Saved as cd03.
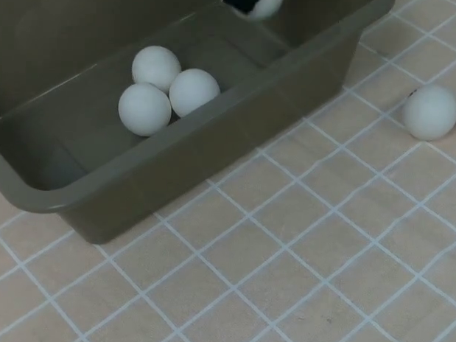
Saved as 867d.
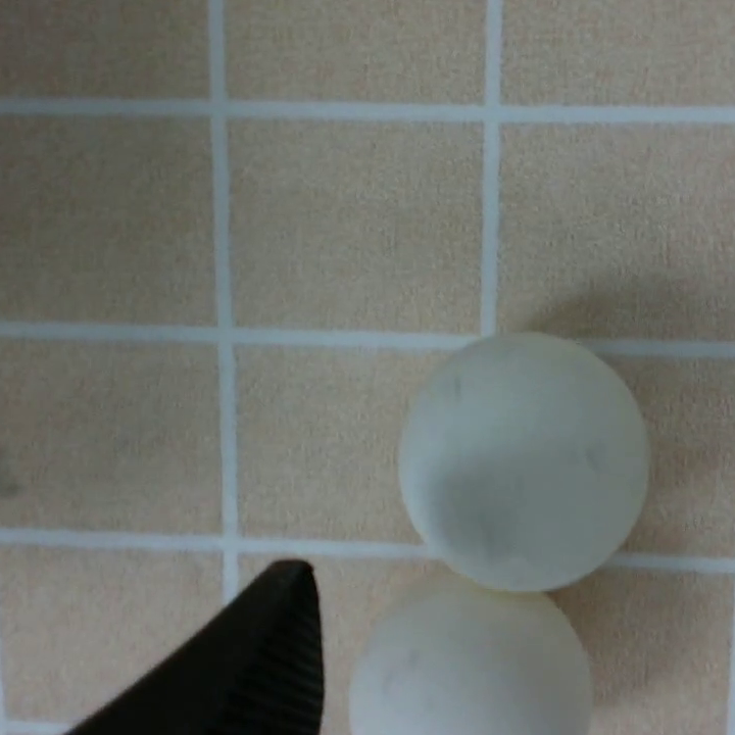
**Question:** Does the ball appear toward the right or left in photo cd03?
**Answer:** Right.

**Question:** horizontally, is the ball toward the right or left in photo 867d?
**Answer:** Right.

